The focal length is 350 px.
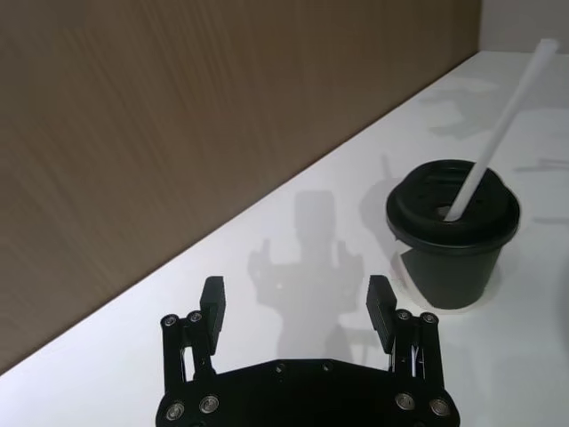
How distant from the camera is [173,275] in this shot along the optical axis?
42.4cm

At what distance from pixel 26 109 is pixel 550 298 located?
1.504ft

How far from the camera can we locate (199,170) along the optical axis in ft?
1.36

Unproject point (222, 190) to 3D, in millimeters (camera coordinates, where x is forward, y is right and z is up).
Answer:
(449, -79, 35)

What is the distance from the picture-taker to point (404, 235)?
24.4cm

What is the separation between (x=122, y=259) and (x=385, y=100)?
47.4 centimetres

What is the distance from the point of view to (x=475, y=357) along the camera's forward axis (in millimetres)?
265

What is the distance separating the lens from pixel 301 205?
1.543 ft

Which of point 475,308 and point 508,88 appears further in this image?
point 508,88

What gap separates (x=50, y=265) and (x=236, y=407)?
0.34 m

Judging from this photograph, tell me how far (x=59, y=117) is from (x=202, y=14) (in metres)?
0.17

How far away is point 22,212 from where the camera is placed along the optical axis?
0.31 m

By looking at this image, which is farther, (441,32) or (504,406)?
(441,32)

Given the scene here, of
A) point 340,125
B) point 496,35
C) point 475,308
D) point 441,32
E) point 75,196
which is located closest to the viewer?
point 475,308

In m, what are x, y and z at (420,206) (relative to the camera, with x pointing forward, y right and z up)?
(0.247, 0.095, 0.008)

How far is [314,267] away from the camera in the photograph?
380mm

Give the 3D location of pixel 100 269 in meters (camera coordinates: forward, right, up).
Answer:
(0.383, -0.203, -0.057)

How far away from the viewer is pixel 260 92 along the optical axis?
425 millimetres

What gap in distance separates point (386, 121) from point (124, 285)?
473mm

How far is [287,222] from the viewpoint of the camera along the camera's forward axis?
44.9 centimetres

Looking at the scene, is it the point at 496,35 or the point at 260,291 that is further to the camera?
the point at 496,35

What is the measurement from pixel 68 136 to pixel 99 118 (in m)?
0.03

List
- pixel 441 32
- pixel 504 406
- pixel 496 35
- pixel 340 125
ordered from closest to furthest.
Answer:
pixel 504 406
pixel 340 125
pixel 441 32
pixel 496 35
